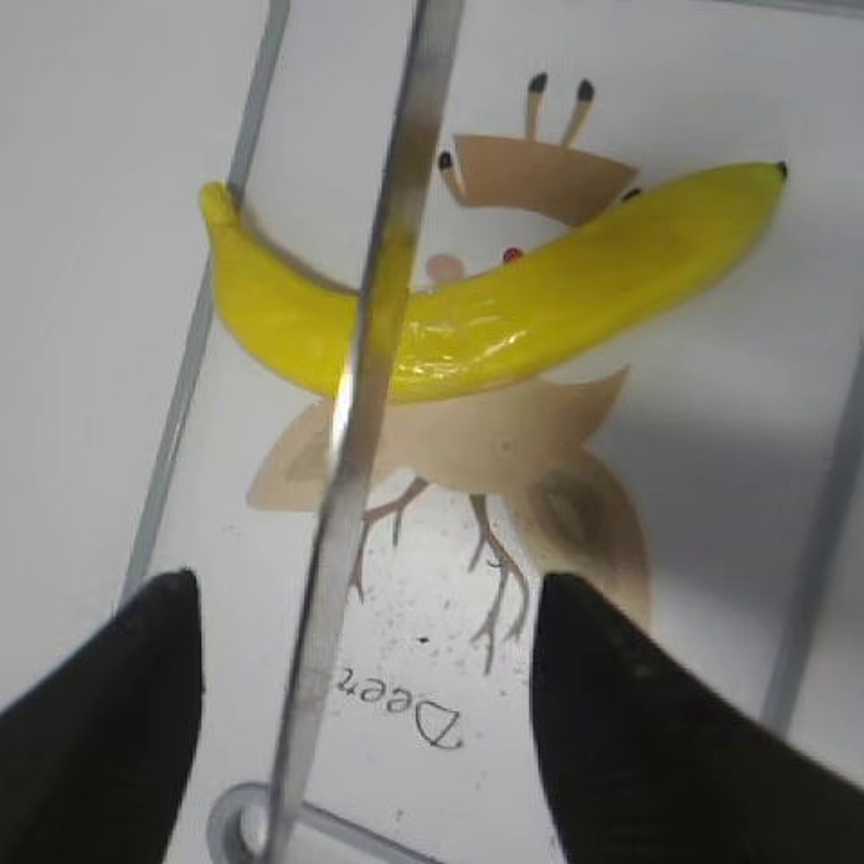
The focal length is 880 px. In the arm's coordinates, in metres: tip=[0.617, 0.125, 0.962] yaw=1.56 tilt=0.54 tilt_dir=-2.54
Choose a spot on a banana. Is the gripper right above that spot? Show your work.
Banana: pixel (485, 332)
Spot straight below the gripper: (532, 543)
Error right in the picture ≈ -0.009 m
Error up in the picture ≈ 0.065 m
Picture right, in the arm's axes = (cos(yaw), sin(yaw)) = (cos(1.56), sin(1.56)) = (0.011, 1.000)
Picture up, in the arm's axes = (-sin(yaw), cos(yaw)) = (-1.000, 0.011)
Move = error right · picture right + error up · picture up = -0.009 · (0.011, 1.000) + 0.065 · (-1.000, 0.011) = (-0.065, -0.008) m
Target = tip + move = (0.617, 0.125) + (-0.065, -0.008) = (0.552, 0.117) m
Distance to move = √((-0.065)² + (-0.008)²) = 0.065 m
Lined up (within 0.02 m)? 0.065 ≥ 0.02, so no
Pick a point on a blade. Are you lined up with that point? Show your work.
Blade: pixel (429, 62)
Spot straight below the gripper: (532, 543)
Error right in the picture ≈ -0.033 m
Error up in the picture ≈ 0.163 m
Picture right, in the arm's axes = (cos(yaw), sin(yaw)) = (cos(1.56), sin(1.56)) = (0.011, 1.000)
Picture up, in the arm's axes = (-sin(yaw), cos(yaw)) = (-1.000, 0.011)
Move = error right · picture right + error up · picture up = -0.033 · (0.011, 1.000) + 0.163 · (-1.000, 0.011) = (-0.163, -0.031) m
Target = tip + move = (0.617, 0.125) + (-0.163, -0.031) = (0.454, 0.094) m
Distance to move = √((-0.163)² + (-0.031)²) = 0.166 m
Lined up (within 0.02 m)? 0.166 ≥ 0.02, so no
